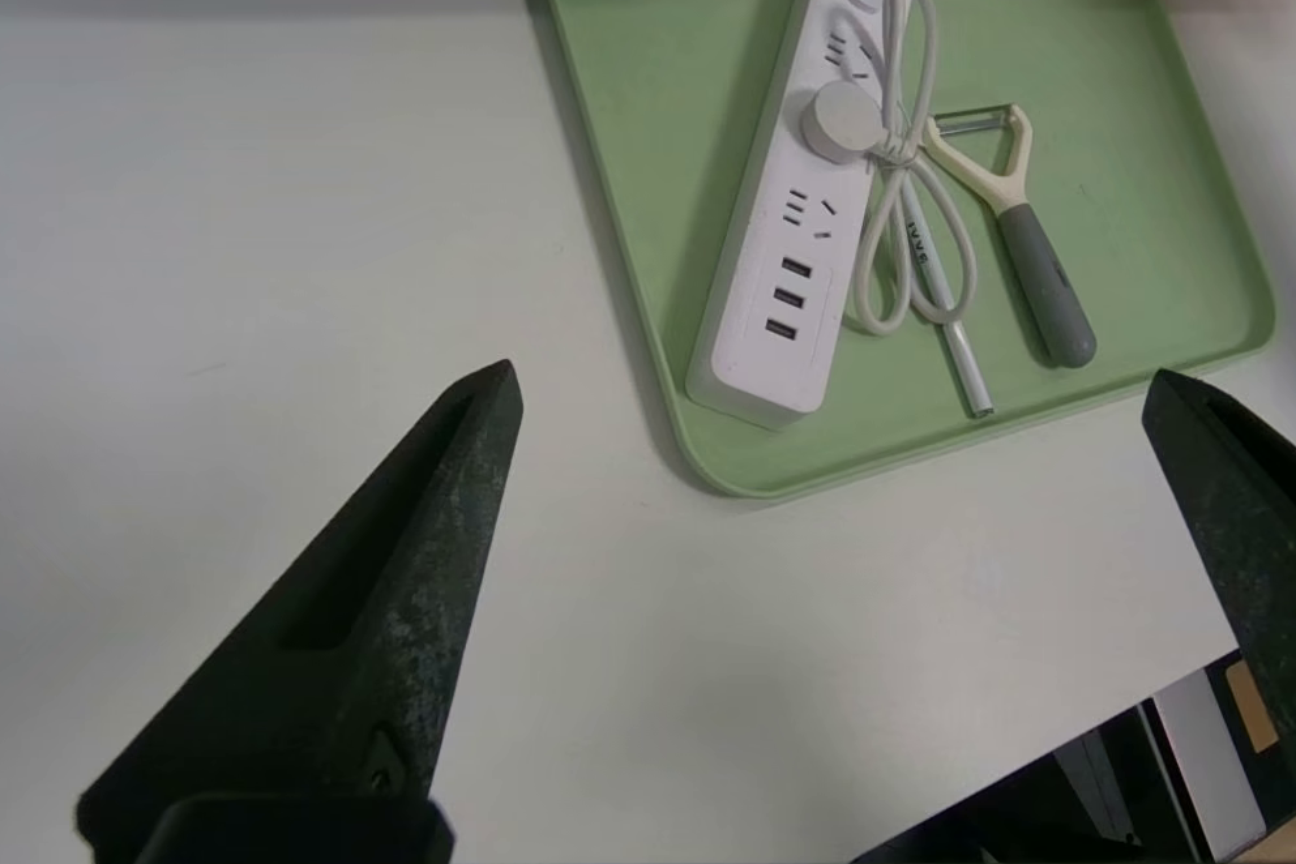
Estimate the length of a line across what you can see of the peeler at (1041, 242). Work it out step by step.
Actual size ≈ 12.4 cm
Endpoints: (962, 111), (1086, 317)
Size in pixels = √((1086 - 962)² + (317 - 111)²) = 240 px
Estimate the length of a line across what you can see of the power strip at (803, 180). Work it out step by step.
Actual size ≈ 5.2 cm
Endpoints: (747, 165), (867, 198)
Size in pixels = √((867 - 747)² + (198 - 165)²) = 124 px
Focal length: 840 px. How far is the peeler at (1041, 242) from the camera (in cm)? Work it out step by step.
Distance = focal length × actual size / size in pixels = 840 × 12.4 / 240 = 43.4 cm
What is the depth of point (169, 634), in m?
0.253
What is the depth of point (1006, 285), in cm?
41.8
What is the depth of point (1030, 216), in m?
0.416
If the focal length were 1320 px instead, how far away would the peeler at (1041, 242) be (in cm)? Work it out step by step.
Distance = focal length × actual size / size in pixels = 1320 × 12.4 / 240 = 68.2 cm
